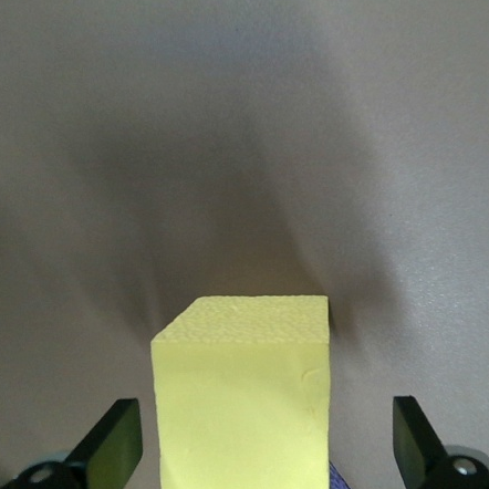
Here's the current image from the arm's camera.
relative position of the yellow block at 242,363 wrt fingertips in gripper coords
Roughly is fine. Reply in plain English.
Go 1 cm to the left, 3 cm up and 3 cm back.
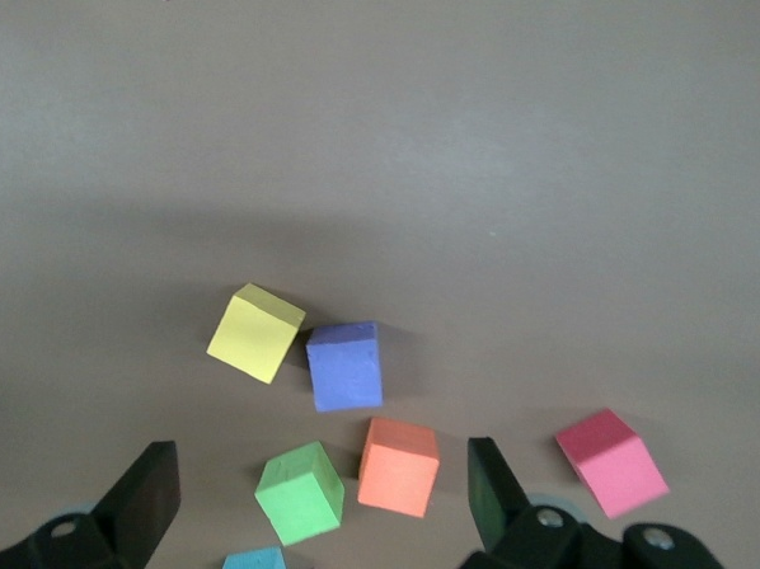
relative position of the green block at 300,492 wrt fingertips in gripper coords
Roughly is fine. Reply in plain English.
Go 4 cm to the left, 18 cm down and 26 cm forward.
